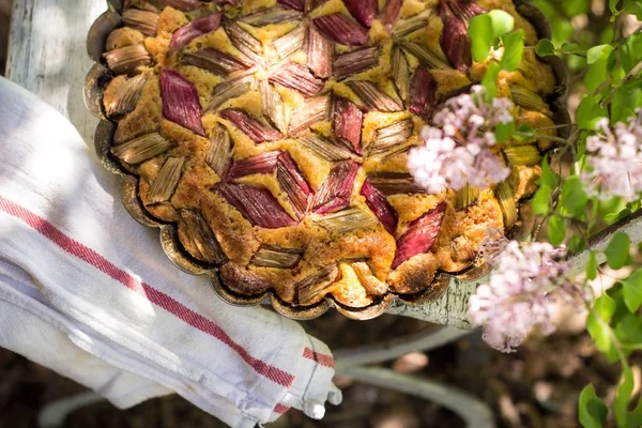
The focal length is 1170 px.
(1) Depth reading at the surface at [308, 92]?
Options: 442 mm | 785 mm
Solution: 785 mm
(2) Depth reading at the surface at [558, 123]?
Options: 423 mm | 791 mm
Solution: 791 mm
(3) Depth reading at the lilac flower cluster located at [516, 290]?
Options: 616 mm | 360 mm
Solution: 616 mm
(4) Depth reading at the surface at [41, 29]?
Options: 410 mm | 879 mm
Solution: 879 mm
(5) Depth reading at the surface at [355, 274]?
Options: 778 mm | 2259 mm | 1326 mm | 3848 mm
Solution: 778 mm
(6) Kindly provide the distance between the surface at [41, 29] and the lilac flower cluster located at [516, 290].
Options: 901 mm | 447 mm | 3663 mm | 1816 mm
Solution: 447 mm
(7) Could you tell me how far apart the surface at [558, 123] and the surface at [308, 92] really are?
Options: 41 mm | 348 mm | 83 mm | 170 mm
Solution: 170 mm
